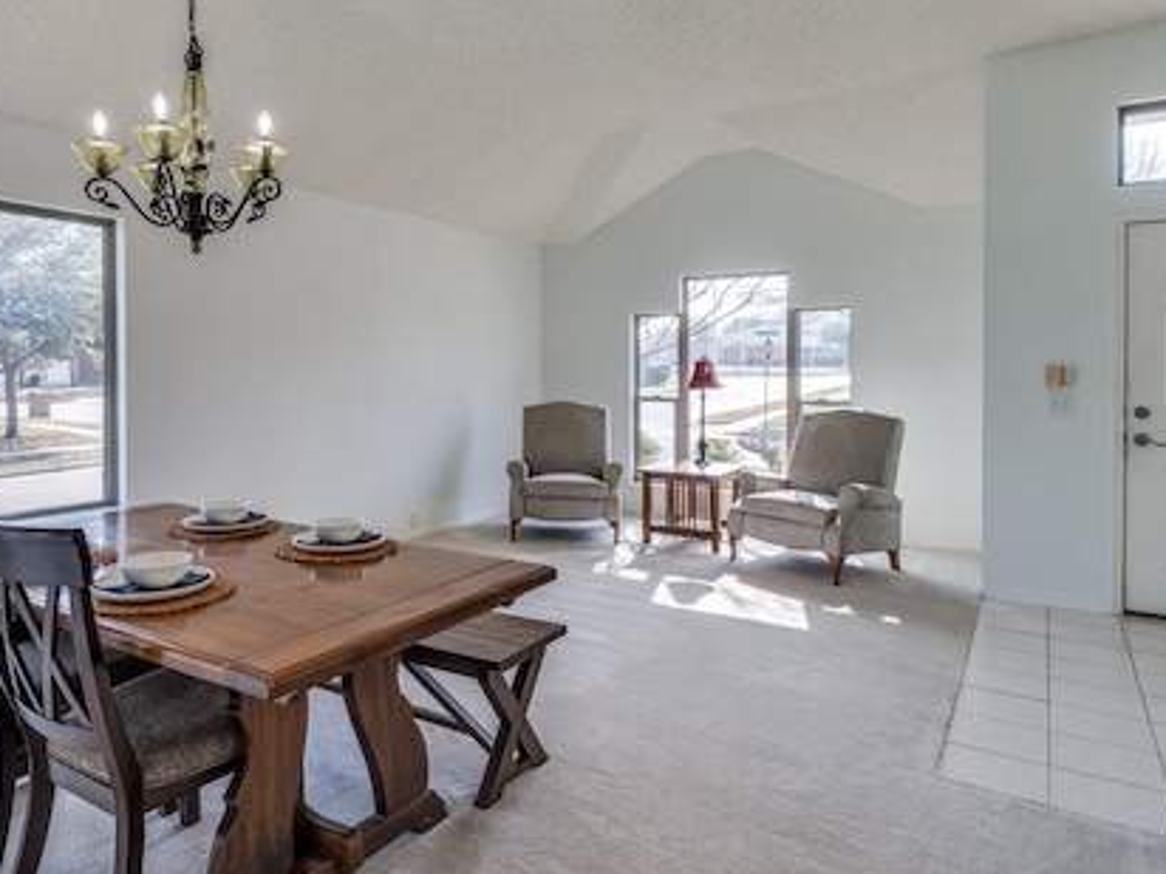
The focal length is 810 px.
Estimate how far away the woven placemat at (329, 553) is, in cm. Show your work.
Edge pixels: (275, 554), (398, 551)
Actual span ≈ 36.6 cm
Span in pixels = sqrt((398 - 275)^2 + (554 - 551)^2) = 123 px
Distance from the camera = focal length * actual span / span in pixels = 810 * 36.6 / 123 = 241.0 cm
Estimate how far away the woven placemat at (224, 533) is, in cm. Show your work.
Edge pixels: (168, 534), (280, 529)
Actual span ≈ 37.4 cm
Span in pixels = sqrt((280 - 168)^2 + (534 - 529)^2) = 112 px
Distance from the camera = focal length * actual span / span in pixels = 810 * 37.4 / 112 = 270.5 cm
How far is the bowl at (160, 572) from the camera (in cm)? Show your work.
Edge pixels: (119, 568), (192, 562)
Actual span ≈ 18.3 cm
Span in pixels = sqrt((192 - 119)^2 + (568 - 562)^2) = 73 px
Distance from the camera = focal length * actual span / span in pixels = 810 * 18.3 / 73 = 203.1 cm
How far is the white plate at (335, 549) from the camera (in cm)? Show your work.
Edge pixels: (289, 543), (390, 540)
Actual span ≈ 30.9 cm
Span in pixels = sqrt((390 - 289)^2 + (543 - 540)^2) = 101 px
Distance from the camera = focal length * actual span / span in pixels = 810 * 30.9 / 101 = 247.8 cm
